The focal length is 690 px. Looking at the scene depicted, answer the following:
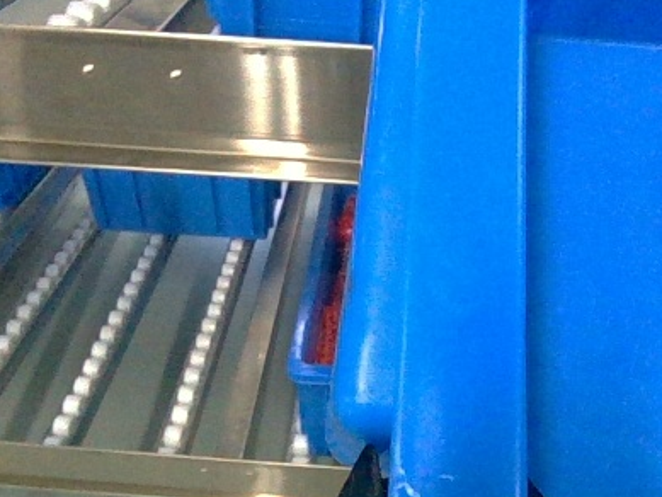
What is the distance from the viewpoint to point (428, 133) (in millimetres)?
89

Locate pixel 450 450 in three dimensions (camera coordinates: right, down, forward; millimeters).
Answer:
(13, 22, 72)

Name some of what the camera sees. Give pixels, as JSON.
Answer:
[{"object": "roller shelf", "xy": [63, 349]}]

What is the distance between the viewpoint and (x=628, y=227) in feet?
0.83

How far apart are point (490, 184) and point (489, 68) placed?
1.8 centimetres

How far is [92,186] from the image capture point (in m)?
1.18

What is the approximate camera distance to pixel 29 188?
1.30 metres

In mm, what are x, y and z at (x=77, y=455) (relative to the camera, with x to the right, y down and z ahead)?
(-327, 268, 884)

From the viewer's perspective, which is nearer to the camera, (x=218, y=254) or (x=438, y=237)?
(x=438, y=237)

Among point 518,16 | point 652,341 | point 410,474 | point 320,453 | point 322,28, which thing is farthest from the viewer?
point 320,453

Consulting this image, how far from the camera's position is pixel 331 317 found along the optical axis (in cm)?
89.5

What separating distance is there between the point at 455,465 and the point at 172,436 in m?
0.89

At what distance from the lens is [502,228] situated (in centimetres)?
8.3

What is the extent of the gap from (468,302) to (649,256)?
19.8cm

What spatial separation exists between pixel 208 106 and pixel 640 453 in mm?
396

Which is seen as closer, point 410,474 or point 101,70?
point 410,474

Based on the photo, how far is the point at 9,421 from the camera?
3.142 feet

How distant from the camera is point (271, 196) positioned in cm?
121.2
